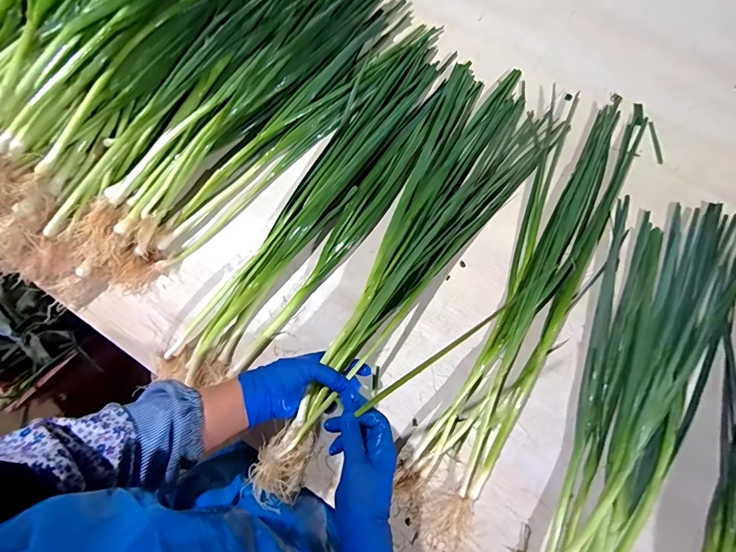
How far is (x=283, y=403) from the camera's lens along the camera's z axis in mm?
452

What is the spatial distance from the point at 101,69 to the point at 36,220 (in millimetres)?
226

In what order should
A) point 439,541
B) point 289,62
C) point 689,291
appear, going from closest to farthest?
1. point 439,541
2. point 689,291
3. point 289,62

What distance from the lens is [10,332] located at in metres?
1.01

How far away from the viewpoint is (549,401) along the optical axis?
52.8 cm

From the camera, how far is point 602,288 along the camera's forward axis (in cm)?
56.5

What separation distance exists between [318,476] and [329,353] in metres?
0.17

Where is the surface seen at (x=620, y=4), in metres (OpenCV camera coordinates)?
(0.474, -0.510, 0.714)

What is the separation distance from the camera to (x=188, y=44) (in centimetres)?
57.0

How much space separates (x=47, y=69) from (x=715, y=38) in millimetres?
1090

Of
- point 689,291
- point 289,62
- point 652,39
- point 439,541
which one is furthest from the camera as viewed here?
point 652,39

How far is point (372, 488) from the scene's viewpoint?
1.254ft

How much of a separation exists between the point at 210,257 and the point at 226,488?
0.33 metres

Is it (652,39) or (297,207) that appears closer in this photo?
(297,207)

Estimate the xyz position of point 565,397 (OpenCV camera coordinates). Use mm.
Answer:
(276, 170, 530)

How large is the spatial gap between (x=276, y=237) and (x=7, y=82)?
394mm

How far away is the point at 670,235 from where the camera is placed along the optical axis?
1.899 feet

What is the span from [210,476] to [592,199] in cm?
66.9

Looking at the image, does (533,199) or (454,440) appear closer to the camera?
(454,440)

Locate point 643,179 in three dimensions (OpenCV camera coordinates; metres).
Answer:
(0.442, -0.156, 0.609)

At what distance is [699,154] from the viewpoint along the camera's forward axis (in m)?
0.64

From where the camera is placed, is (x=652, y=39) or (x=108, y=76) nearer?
(x=108, y=76)

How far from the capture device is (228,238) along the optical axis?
0.61 metres
